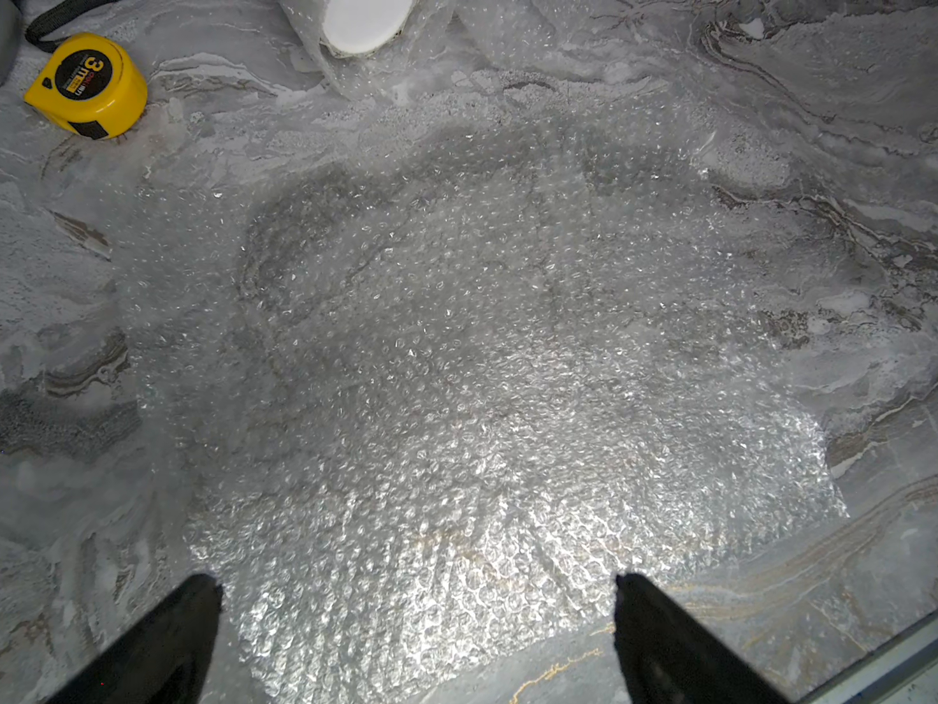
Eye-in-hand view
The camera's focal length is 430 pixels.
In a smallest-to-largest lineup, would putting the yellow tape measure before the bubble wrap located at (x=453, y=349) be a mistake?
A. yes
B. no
B
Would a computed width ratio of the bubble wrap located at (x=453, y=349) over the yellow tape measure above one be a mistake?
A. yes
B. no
B
